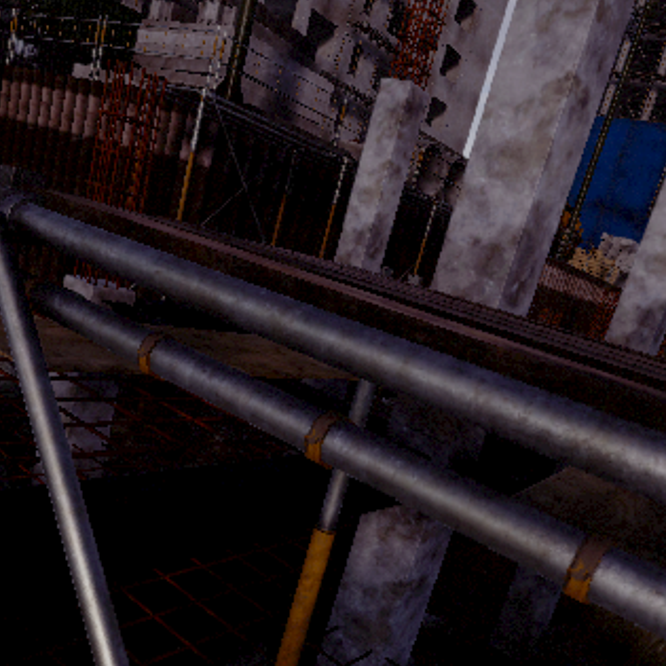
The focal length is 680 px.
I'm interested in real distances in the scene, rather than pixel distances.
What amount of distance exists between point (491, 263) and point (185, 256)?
428cm

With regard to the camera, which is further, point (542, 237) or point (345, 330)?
point (542, 237)

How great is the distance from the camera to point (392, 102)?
39.1 feet

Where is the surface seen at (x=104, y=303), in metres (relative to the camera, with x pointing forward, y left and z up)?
(8.42, 2.74, 0.28)

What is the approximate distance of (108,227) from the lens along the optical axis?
1274 mm

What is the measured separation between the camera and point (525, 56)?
5150 mm

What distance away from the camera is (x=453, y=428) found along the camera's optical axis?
523 cm

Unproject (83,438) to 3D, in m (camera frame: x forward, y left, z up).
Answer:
(8.65, 3.18, -1.41)

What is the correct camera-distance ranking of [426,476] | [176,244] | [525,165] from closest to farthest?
[426,476], [176,244], [525,165]

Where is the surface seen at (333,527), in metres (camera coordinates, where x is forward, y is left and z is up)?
(2.68, 0.00, -0.81)

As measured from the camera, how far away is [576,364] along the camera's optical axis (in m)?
0.87

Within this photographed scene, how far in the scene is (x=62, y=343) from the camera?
18.3ft

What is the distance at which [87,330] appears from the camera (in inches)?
44.8

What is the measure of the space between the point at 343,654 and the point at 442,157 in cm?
1866

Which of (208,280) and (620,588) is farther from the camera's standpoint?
(208,280)

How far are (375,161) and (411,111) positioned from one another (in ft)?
3.23

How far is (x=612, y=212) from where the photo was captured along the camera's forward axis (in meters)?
66.0

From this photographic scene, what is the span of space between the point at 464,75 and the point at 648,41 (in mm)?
19403

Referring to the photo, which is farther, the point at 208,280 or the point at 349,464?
the point at 208,280

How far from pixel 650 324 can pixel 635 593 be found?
9391mm

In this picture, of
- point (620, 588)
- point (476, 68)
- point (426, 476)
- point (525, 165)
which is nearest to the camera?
point (620, 588)

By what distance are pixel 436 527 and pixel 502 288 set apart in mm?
2039

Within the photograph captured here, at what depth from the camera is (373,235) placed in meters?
12.1
